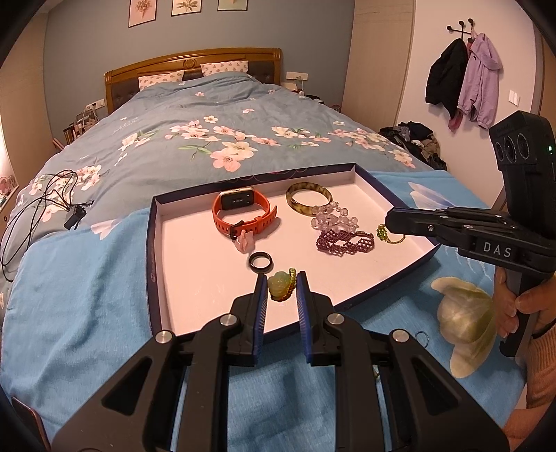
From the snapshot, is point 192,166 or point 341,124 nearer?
point 192,166

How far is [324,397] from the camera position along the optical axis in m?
0.115

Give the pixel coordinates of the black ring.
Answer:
(260,261)

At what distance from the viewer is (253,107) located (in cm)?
102.9

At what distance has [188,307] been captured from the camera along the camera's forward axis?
6.33 inches

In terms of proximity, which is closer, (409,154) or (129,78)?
(409,154)

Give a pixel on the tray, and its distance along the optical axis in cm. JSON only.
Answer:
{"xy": [153, 264], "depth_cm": 16.3}

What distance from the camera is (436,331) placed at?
0.490ft

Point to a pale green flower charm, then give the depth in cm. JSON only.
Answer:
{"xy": [278, 285], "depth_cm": 12.1}

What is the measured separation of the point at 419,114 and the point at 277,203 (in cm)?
186.1

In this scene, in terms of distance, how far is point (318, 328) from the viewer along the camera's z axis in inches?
3.02

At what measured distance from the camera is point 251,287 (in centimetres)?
18.3

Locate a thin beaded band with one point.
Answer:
[390, 236]

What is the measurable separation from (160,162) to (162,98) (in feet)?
4.056

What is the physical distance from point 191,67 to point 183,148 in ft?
5.596

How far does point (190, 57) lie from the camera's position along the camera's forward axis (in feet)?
4.639

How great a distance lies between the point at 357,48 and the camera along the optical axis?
1.696 meters

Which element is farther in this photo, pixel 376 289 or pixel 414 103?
pixel 414 103

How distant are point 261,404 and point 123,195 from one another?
438 millimetres

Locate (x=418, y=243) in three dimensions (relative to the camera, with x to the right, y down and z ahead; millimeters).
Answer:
(177, 24, 232)

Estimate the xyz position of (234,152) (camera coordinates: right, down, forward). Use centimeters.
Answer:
(-11.4, -17.6, 49.6)
